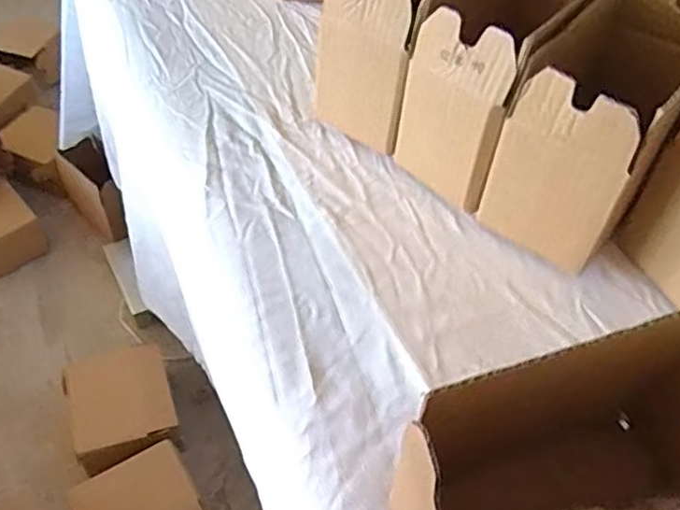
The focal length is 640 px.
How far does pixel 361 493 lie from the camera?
43.7cm

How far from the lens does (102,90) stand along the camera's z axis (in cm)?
128.6

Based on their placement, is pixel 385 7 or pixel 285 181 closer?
pixel 385 7

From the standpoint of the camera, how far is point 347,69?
649 millimetres

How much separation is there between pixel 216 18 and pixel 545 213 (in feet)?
1.754

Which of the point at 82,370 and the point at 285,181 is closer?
the point at 285,181

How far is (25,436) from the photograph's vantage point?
3.883 ft

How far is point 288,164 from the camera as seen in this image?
66.3cm

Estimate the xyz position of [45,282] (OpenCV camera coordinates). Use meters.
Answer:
(-0.688, 0.065, 1.441)

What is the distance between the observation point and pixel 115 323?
1350 millimetres

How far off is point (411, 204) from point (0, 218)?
3.772ft

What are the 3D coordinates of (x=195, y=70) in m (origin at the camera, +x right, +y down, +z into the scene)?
(-0.177, -0.225, 0.779)

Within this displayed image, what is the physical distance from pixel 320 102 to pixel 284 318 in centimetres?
27.8

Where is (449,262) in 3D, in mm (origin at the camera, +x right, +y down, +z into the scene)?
(97, 8, 581)

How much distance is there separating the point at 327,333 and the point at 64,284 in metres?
1.098

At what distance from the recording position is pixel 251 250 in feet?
1.933

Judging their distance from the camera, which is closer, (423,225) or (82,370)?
(423,225)

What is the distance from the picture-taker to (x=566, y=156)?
49.6 centimetres

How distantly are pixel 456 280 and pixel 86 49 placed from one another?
99.9 centimetres

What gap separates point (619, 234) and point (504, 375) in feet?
1.145

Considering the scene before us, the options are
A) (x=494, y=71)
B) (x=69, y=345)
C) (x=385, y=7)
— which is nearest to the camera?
(x=494, y=71)

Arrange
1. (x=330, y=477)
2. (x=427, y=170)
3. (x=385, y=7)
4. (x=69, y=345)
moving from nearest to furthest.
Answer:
(x=330, y=477), (x=385, y=7), (x=427, y=170), (x=69, y=345)

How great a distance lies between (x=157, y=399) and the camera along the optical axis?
1.108 m
